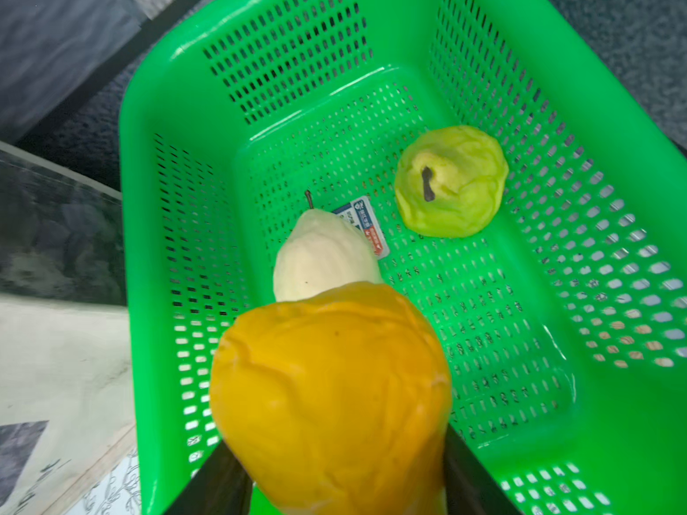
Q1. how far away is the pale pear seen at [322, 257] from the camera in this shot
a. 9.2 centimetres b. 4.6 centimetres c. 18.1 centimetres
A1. c

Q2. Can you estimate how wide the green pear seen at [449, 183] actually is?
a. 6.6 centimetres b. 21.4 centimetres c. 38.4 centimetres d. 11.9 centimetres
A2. a

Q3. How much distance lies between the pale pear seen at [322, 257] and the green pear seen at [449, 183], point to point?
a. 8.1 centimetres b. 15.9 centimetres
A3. a

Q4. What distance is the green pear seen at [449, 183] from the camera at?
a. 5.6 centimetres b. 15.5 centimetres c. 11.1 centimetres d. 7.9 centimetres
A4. b

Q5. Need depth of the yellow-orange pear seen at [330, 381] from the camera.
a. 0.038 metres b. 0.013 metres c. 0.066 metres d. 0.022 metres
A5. c

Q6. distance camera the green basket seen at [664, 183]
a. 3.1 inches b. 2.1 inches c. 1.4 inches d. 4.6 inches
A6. d

